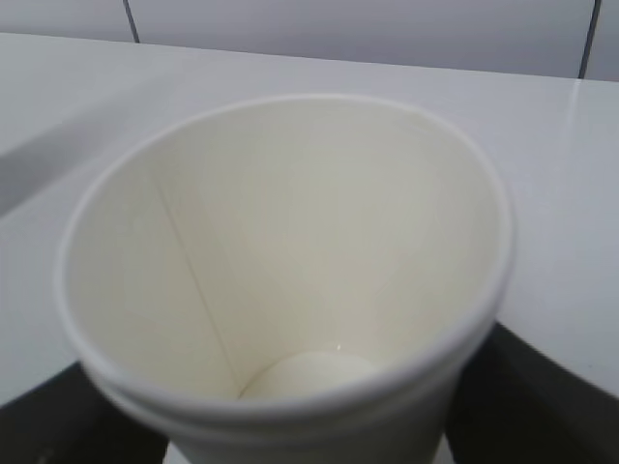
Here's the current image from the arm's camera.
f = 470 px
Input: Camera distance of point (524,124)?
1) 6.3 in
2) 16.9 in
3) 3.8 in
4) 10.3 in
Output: 4) 10.3 in
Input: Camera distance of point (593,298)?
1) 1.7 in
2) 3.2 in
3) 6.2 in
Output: 3) 6.2 in
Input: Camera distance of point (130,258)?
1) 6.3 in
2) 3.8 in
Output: 2) 3.8 in
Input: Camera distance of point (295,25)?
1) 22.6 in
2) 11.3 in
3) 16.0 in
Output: 3) 16.0 in
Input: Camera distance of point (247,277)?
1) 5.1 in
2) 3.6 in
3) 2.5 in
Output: 1) 5.1 in
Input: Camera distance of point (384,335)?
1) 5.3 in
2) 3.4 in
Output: 1) 5.3 in
